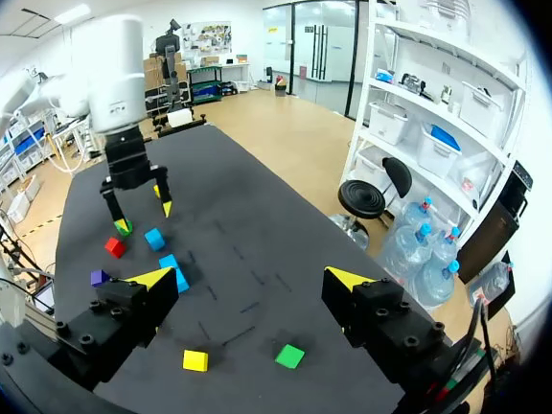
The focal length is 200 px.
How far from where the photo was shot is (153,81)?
2523 millimetres

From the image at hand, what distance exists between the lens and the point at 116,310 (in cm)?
4.9

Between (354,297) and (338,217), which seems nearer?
(354,297)

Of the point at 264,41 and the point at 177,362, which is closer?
the point at 177,362

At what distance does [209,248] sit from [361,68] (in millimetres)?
3358

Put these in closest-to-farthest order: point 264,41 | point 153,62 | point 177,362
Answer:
1. point 177,362
2. point 153,62
3. point 264,41

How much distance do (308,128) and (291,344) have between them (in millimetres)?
2723

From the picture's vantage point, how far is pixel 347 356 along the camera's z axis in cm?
24.9

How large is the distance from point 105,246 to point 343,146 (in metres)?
2.510

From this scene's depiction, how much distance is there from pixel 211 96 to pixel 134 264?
3.886 metres

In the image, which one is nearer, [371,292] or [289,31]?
[371,292]

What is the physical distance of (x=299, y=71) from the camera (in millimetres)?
3341

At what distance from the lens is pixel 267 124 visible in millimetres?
2648

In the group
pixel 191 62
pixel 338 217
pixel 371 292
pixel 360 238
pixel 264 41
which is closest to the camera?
pixel 371 292

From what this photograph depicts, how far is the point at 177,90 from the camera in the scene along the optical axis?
81.11 inches

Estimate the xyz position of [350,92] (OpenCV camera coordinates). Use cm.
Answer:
(126.5, -185.2, 278.6)

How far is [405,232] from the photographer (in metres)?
0.924

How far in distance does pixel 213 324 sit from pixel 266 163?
70.95 inches

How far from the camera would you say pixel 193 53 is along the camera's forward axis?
3.014m

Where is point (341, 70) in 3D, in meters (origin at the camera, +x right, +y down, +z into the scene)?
(1.162, -2.258, 2.704)

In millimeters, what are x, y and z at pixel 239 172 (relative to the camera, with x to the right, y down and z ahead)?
(-105, -98, 569)

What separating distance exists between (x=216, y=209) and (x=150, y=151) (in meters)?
0.428

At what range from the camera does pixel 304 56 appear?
3.036 metres
